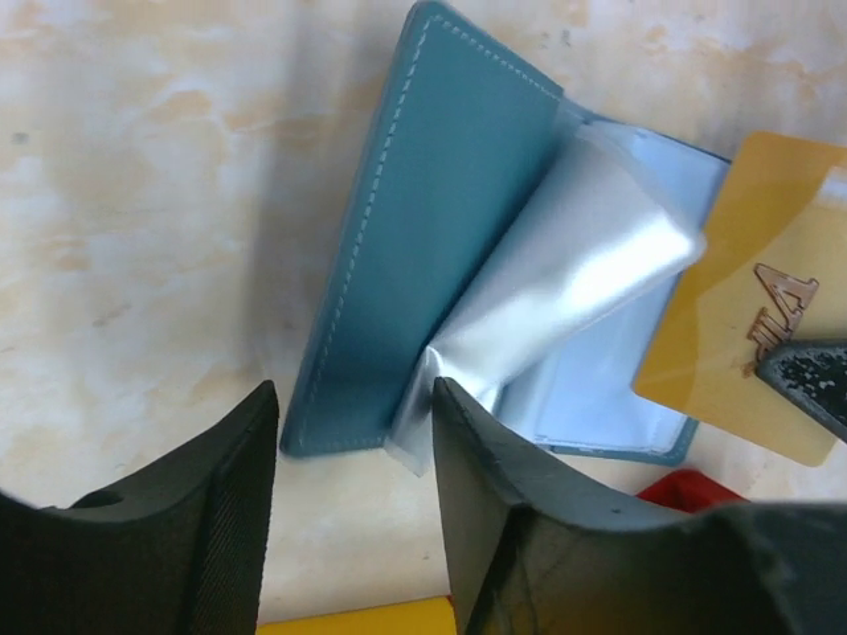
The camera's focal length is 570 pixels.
Input: Is the fingertip distance to the gold card located at (800, 277) shorter than 3 inches? True or false?
Output: false
